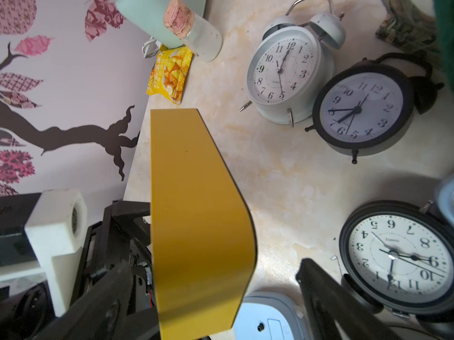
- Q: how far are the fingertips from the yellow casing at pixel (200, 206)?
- approximately 36 mm
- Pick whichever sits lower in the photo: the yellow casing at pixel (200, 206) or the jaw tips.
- the jaw tips
